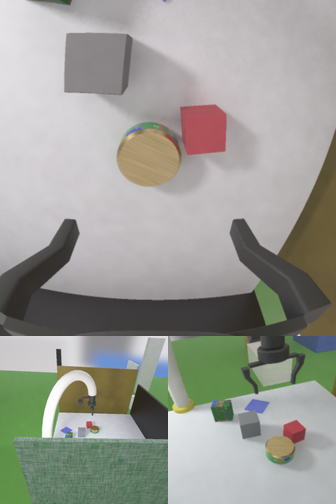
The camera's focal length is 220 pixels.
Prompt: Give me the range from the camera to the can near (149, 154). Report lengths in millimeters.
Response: 277 mm.

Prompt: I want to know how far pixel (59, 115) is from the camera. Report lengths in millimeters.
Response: 275 mm.

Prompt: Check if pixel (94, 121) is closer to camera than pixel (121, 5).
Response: Nope.

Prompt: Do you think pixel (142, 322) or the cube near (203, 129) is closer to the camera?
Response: The cube near (203, 129).

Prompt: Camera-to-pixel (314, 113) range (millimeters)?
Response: 299 mm.

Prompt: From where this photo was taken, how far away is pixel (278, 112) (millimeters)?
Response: 296 mm.

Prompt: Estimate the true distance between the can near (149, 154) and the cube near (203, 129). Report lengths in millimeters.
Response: 75 mm.

